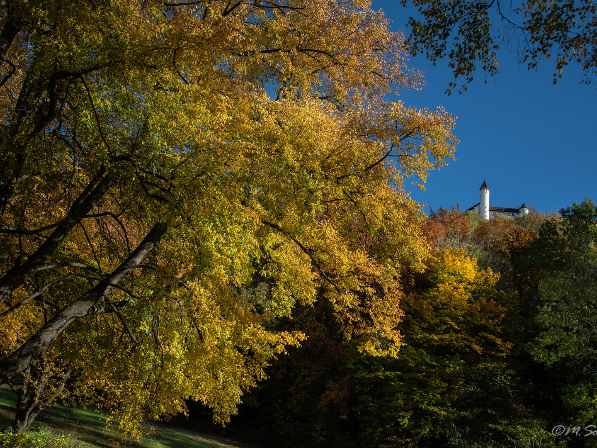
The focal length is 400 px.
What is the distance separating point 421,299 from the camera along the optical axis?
21.6 m

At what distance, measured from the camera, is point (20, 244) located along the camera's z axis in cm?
742

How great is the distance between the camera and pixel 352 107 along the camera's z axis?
1055 cm

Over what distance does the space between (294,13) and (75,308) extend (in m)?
7.59

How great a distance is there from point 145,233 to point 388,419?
15.3 metres

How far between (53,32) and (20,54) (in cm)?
148

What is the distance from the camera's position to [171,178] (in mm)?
6015

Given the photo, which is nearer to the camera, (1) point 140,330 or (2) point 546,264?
(1) point 140,330

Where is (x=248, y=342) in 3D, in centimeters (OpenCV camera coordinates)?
(-103, 244, 821)

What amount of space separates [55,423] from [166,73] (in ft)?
62.5

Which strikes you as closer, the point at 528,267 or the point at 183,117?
the point at 183,117

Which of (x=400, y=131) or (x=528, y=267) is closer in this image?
(x=400, y=131)

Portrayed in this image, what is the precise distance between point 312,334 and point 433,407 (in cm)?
794

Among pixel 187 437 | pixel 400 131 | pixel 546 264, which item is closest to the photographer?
pixel 400 131

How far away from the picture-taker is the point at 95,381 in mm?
11253

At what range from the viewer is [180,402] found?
9289 mm

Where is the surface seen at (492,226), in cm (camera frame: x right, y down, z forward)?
(2367, 33, 4786)

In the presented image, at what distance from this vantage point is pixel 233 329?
787 centimetres

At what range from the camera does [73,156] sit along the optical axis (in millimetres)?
6833

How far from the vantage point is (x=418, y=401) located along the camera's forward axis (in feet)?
58.6

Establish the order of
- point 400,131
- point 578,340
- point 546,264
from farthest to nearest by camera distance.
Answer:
point 546,264 > point 578,340 > point 400,131

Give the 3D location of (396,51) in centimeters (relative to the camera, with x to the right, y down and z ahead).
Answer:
(254, -446, 1021)

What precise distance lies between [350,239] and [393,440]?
490 inches
